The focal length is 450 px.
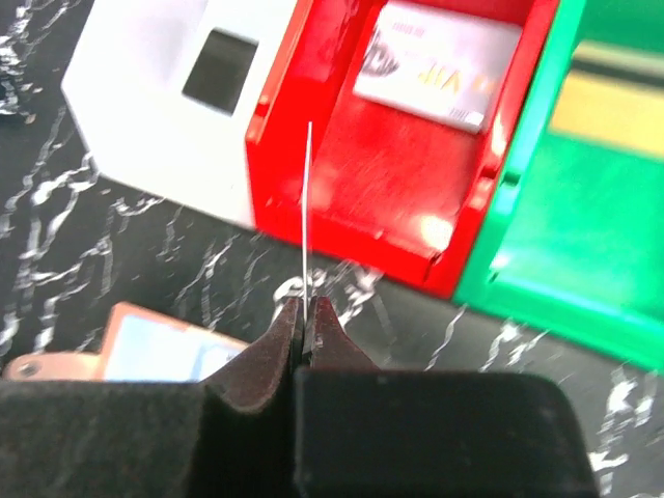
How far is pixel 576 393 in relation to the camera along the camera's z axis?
0.247 meters

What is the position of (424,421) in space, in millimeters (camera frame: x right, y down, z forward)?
(7, 12, 31)

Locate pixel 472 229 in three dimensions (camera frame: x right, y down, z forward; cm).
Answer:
(6.3, -0.9, 20.1)

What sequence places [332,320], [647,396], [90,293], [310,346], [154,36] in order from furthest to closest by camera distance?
1. [90,293]
2. [154,36]
3. [647,396]
4. [332,320]
5. [310,346]

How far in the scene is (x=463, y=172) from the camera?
10.71 inches

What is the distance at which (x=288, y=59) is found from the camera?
0.222 meters

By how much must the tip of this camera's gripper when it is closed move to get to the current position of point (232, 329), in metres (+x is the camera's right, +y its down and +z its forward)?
(-0.057, 0.034, 0.148)

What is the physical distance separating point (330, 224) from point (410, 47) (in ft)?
0.424

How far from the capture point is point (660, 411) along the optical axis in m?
0.237

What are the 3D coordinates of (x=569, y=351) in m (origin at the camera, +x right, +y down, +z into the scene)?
(0.133, 0.057, 0.250)

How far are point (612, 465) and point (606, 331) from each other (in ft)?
0.275

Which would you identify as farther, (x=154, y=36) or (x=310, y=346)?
(x=154, y=36)

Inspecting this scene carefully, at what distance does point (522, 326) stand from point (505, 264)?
0.037 m

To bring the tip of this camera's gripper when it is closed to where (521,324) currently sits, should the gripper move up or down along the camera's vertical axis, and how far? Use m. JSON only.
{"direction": "down", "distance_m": 0.024}

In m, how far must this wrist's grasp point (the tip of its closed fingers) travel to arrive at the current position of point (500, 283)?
0.112

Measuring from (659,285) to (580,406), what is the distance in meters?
0.078

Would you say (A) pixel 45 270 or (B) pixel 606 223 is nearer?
(B) pixel 606 223

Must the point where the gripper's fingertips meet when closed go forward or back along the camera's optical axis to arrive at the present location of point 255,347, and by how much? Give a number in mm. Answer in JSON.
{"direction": "back", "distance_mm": 51}

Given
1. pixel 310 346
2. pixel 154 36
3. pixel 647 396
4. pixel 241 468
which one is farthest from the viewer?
pixel 154 36

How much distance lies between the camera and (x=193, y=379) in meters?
0.291

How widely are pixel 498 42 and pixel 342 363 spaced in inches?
10.09

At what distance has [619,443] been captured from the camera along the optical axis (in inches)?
9.44

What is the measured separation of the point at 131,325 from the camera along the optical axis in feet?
1.007

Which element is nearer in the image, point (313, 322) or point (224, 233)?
point (313, 322)

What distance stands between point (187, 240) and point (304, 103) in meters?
0.129

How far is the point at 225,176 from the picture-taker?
0.835 ft

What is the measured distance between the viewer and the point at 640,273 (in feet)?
0.797
